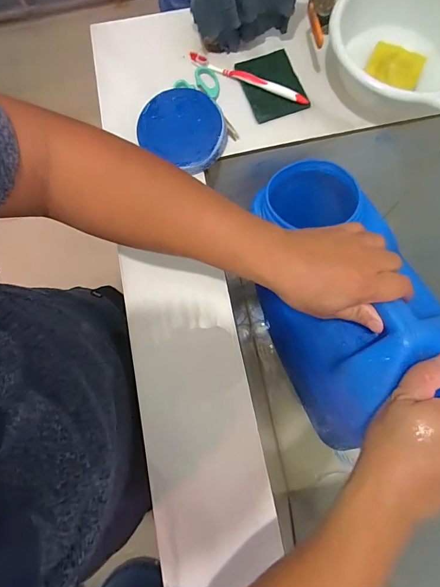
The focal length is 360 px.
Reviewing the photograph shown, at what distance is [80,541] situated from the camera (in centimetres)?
33.7

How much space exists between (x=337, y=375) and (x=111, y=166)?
29.6 centimetres

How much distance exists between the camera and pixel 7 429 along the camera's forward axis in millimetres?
273

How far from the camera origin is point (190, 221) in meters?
0.305

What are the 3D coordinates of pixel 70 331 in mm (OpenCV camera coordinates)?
(-148, 34, 380)

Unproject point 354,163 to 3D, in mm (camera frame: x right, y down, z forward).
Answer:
(226, -220, 563)

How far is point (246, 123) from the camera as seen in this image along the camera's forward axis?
1.566 ft

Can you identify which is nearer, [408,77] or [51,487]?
[51,487]

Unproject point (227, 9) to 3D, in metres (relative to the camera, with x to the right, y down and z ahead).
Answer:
(0.009, -0.368, 0.418)

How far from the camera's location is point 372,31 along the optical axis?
470mm

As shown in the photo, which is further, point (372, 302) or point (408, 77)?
point (408, 77)

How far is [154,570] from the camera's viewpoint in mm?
1151

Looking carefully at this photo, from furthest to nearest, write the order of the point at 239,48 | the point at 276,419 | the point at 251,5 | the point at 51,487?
the point at 276,419, the point at 239,48, the point at 251,5, the point at 51,487

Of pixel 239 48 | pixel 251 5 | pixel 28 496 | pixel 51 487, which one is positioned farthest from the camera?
pixel 239 48

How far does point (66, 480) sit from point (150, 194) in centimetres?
23.9

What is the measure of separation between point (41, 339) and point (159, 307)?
0.158 m

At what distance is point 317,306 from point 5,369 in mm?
259

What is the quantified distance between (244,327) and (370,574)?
0.577m

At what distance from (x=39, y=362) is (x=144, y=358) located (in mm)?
162

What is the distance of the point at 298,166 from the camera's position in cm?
44.1

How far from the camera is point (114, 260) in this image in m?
1.466

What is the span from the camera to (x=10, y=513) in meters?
0.262

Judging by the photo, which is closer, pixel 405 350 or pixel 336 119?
pixel 405 350
